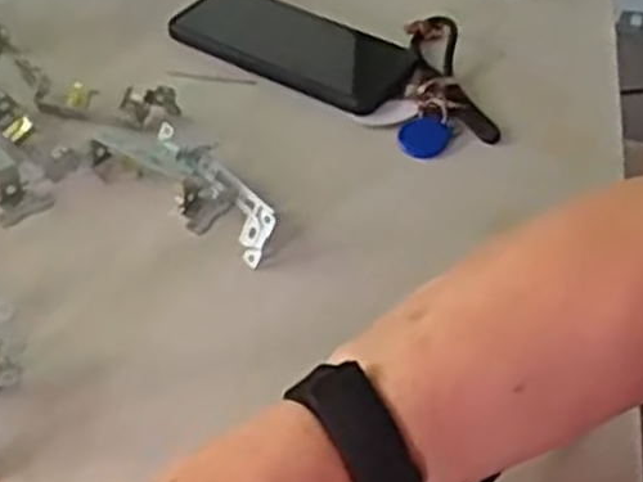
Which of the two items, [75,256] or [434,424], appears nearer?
[434,424]

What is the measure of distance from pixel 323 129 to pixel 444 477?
1.066 ft

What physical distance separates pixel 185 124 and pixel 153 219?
91 millimetres

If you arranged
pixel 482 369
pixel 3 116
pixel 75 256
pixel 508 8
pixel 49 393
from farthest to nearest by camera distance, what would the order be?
pixel 508 8
pixel 3 116
pixel 75 256
pixel 49 393
pixel 482 369

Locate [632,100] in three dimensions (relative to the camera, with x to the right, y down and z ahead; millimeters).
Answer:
(676, -305, 2201)

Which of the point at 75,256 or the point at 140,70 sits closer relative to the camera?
the point at 75,256

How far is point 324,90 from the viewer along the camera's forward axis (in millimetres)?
687

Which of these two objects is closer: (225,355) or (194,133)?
(225,355)

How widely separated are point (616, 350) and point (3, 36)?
485 mm

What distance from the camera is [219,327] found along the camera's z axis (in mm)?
534

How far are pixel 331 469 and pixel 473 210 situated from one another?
0.299 meters

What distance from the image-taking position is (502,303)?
37.4cm

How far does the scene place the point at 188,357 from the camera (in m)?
0.514

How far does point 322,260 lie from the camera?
0.579 m

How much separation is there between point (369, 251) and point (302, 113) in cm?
12.9

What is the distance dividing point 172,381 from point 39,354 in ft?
0.218

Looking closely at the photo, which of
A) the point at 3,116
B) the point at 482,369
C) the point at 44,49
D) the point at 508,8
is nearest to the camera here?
the point at 482,369

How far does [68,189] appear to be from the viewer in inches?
23.55

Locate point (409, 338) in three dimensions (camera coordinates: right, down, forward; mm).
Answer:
(33, 37, 381)

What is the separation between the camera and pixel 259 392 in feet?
1.671

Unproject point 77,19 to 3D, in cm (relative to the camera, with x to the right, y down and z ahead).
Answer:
(-16.9, -15.3, 70.1)

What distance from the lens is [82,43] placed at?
706 millimetres

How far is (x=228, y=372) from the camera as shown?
51.5 centimetres
